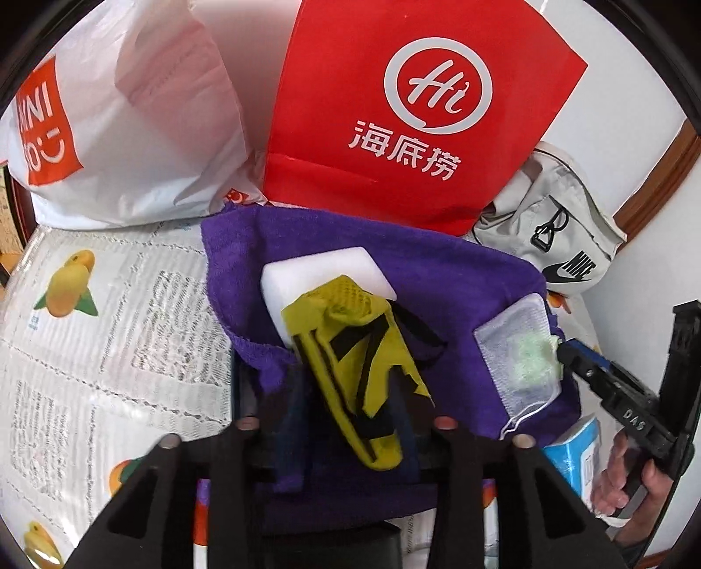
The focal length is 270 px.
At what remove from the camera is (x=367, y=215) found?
10.03 inches

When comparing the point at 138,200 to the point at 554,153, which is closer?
the point at 138,200

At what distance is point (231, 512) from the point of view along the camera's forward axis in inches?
1.68

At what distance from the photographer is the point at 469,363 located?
216 mm

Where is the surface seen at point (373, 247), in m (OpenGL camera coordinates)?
(0.023, 0.047, -0.219)

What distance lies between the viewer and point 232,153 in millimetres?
186

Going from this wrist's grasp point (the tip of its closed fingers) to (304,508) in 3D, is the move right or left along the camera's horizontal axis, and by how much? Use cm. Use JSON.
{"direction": "left", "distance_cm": 2.1}

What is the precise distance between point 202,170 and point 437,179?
0.199 meters

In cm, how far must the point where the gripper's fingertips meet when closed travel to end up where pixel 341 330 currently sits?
2.2

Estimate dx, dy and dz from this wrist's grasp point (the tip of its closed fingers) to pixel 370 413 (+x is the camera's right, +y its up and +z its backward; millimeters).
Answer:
(12, -18, 8)

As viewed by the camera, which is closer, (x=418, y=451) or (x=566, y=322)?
(x=418, y=451)

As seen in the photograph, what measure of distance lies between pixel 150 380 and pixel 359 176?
0.742ft

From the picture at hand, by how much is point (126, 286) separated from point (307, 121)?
0.188 m

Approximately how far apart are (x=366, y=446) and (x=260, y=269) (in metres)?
0.124

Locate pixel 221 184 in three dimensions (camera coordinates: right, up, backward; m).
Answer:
(-0.104, 0.100, -0.191)

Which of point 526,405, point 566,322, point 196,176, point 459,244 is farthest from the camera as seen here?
point 566,322

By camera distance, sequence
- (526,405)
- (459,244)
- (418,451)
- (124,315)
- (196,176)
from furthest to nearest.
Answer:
(459,244) → (526,405) → (196,176) → (124,315) → (418,451)

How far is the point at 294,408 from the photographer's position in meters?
0.087

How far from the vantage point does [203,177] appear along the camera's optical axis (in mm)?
171

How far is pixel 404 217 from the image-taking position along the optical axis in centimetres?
25.5

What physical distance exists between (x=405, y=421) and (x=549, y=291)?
1.378 feet

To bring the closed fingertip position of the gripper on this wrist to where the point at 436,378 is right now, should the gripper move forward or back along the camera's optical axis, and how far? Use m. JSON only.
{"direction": "forward", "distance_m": 0.068}

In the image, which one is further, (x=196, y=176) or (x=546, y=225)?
(x=546, y=225)

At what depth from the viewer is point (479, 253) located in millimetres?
255

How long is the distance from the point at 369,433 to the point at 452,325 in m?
0.147

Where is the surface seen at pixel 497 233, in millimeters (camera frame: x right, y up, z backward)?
(193, 90, -295)

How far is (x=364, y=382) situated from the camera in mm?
129
